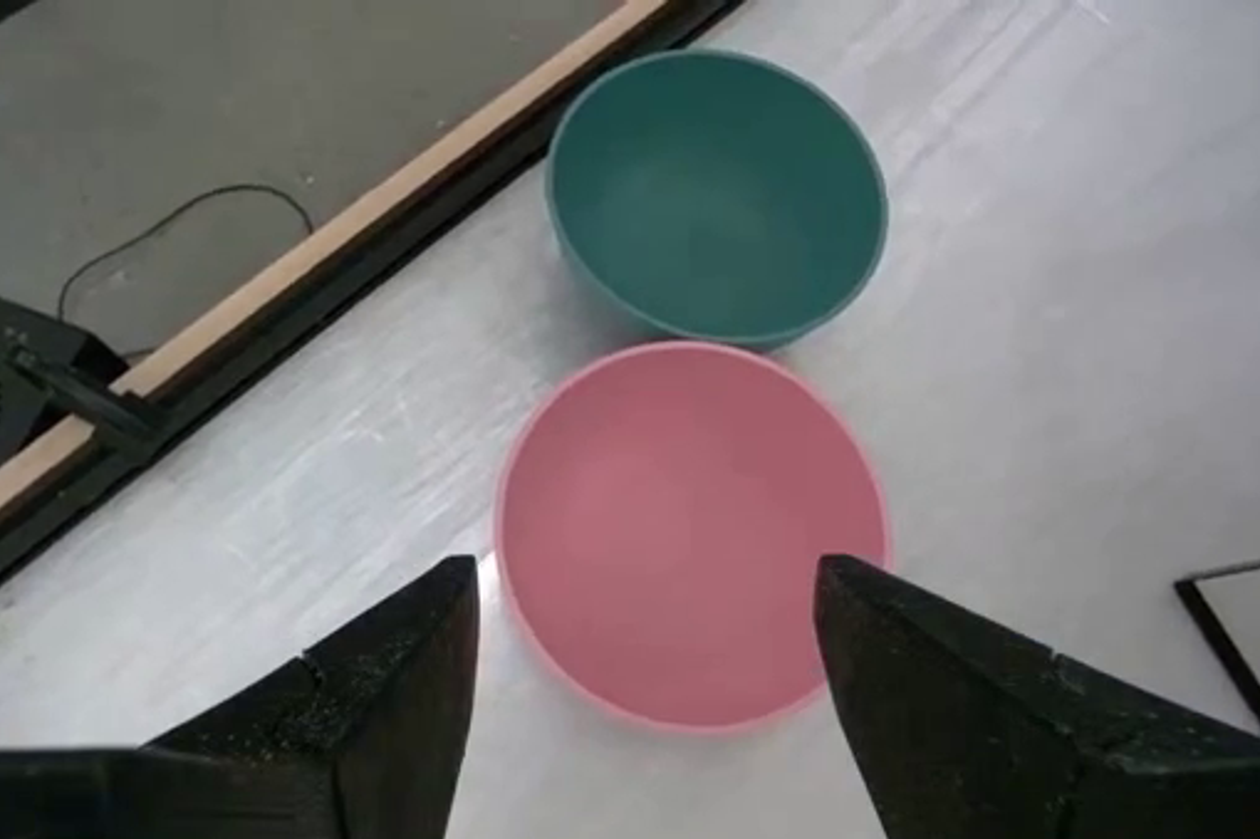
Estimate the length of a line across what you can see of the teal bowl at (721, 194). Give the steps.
Real span ≈ 15.5 cm
Edges: (548, 167), (887, 224)
Span in the image = √((887 - 548)² + (224 - 167)²) = 344 px
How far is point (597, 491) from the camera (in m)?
0.35
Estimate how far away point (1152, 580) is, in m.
0.39
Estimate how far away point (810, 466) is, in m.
0.34
